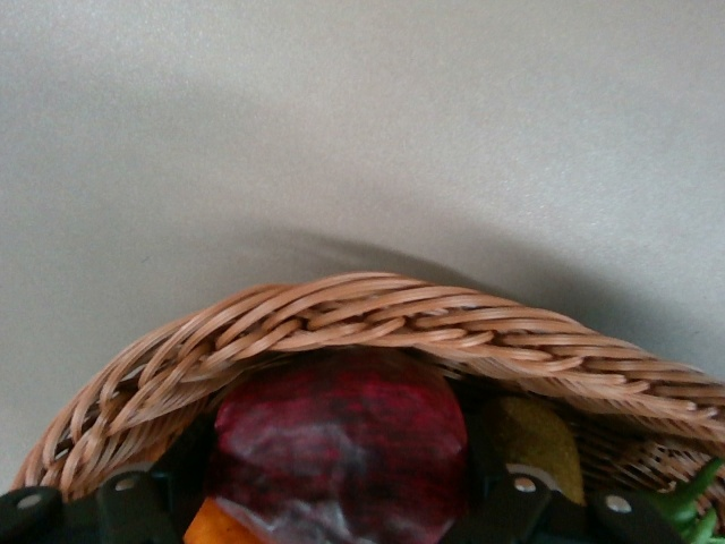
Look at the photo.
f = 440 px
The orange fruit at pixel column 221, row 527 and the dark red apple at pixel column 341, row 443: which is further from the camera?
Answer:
the orange fruit
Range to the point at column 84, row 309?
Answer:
~183 mm
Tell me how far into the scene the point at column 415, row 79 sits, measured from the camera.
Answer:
~163 mm
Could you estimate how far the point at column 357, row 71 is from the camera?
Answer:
~162 mm
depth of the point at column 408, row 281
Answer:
~122 mm
